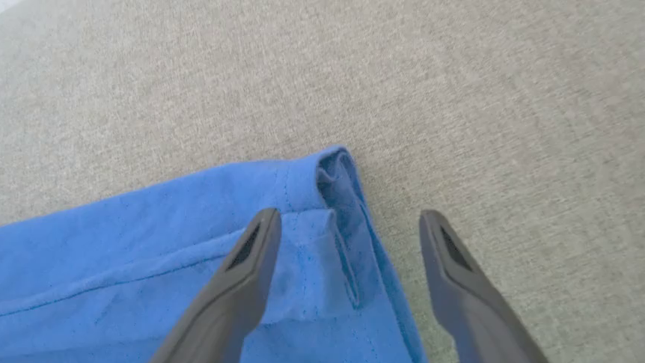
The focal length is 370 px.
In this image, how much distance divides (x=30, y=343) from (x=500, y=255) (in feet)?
0.64

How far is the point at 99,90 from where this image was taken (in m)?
0.23

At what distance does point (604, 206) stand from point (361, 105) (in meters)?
0.11

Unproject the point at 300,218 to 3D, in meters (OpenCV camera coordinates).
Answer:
(-0.008, 0.014, 0.136)

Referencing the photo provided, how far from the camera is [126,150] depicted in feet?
0.67

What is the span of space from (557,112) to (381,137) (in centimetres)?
7.3

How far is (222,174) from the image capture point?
0.524 feet

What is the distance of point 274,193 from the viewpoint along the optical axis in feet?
0.47

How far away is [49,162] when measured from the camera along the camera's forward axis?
0.22m

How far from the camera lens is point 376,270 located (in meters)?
0.14

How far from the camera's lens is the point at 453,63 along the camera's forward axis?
164 mm

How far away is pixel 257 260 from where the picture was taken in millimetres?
86

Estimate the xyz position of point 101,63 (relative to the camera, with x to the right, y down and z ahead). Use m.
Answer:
(-0.140, -0.075, 0.241)

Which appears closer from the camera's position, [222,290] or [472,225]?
[222,290]

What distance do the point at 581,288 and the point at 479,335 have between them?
88mm

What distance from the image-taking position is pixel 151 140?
0.657 ft

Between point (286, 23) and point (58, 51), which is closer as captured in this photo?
point (286, 23)

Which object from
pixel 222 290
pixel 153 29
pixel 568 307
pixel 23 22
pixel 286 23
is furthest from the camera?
pixel 23 22

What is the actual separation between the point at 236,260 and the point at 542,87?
0.464 feet

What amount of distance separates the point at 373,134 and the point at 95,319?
0.14 m

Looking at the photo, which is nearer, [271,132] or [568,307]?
[568,307]

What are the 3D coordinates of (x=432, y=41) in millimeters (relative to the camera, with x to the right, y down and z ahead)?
(53, -67, 171)

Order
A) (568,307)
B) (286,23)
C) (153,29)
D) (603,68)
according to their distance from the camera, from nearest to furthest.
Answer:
1. (568,307)
2. (603,68)
3. (286,23)
4. (153,29)
